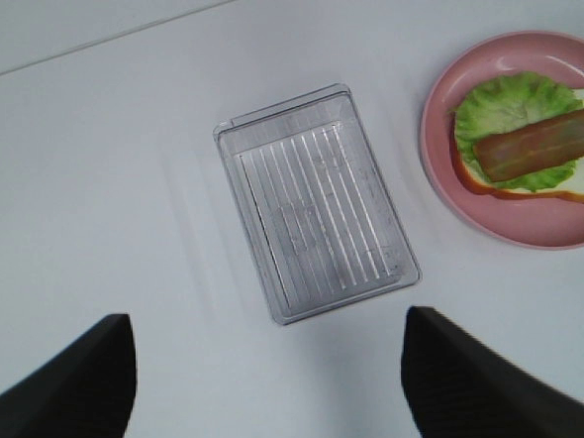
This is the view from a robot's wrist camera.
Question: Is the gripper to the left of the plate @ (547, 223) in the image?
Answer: yes

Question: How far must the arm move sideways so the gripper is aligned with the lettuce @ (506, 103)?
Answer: 22.6 cm to the right

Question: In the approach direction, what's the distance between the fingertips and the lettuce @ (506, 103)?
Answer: 35.5 cm

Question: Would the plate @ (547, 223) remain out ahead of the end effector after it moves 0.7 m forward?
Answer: no

